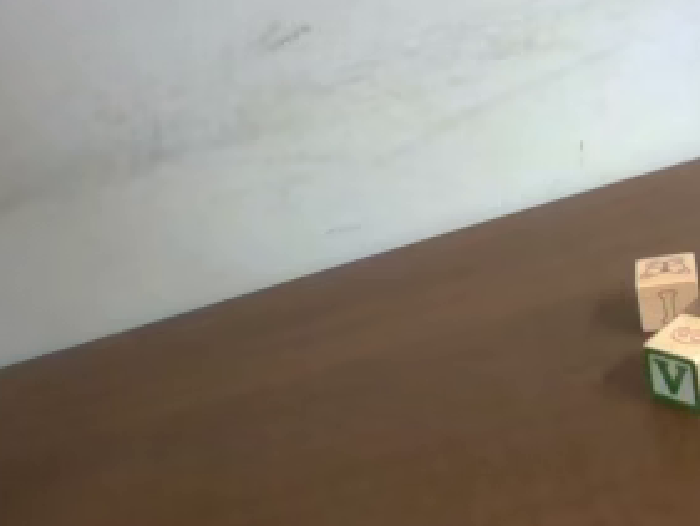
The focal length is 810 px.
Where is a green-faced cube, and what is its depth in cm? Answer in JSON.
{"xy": [691, 350], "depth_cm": 35.9}
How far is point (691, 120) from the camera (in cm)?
59.6
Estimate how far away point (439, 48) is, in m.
0.558
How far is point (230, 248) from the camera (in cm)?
61.9
